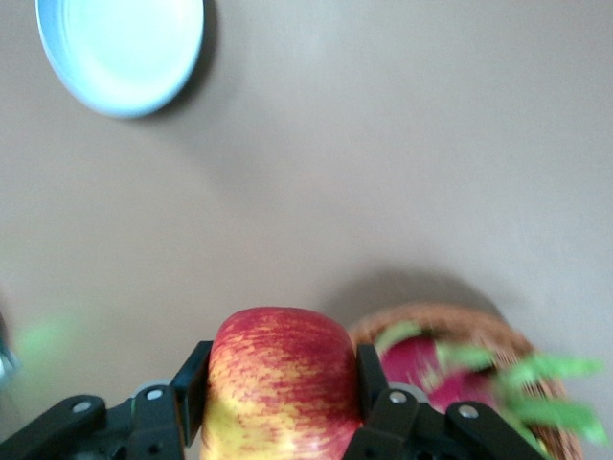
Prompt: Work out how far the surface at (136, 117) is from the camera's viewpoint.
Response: 43.3 cm

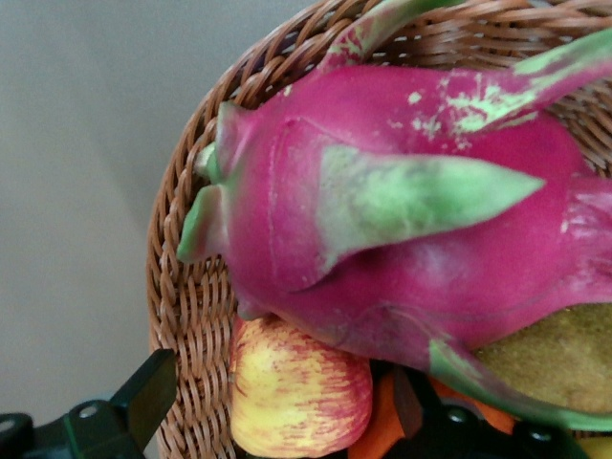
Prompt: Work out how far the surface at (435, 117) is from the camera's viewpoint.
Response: 8.7 cm

